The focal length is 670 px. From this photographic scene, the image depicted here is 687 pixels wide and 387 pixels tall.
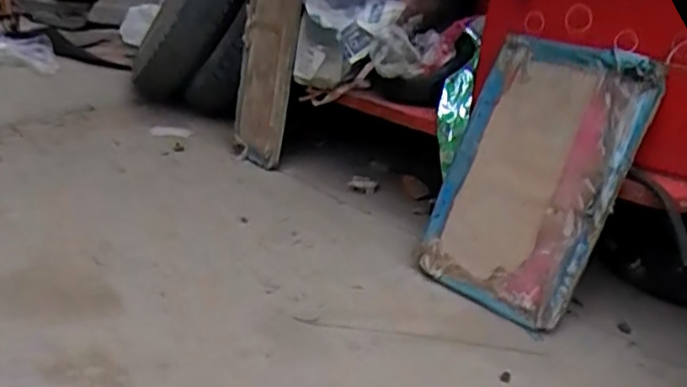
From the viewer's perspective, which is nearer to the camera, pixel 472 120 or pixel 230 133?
pixel 472 120

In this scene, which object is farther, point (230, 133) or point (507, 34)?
point (230, 133)

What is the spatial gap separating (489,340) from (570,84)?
0.420 meters

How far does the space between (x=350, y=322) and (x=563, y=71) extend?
52.7cm

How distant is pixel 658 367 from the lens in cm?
103.0

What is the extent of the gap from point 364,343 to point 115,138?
3.738ft

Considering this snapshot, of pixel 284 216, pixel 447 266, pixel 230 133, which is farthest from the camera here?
pixel 230 133

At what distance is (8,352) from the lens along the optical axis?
3.155 ft

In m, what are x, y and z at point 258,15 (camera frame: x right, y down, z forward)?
(-0.195, -0.410, 1.543)

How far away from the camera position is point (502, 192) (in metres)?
1.138

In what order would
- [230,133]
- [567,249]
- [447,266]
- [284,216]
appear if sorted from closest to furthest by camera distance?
[567,249], [447,266], [284,216], [230,133]

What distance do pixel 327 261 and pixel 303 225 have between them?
0.147 metres

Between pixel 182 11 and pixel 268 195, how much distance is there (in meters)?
0.768

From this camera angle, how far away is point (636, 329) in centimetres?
110.8

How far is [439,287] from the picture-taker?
115.9 centimetres

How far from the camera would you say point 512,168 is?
1123mm

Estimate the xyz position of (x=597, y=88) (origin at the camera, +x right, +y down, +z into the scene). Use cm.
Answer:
(39.1, -16.1, 103.2)

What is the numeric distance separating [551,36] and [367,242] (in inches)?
19.24

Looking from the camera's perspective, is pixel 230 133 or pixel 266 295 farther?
pixel 230 133

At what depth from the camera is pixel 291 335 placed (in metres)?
1.009

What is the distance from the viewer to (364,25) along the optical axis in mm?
1291

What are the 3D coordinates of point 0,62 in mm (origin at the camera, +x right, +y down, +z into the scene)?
(-1233, -471, 2409)

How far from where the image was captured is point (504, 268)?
1114 mm
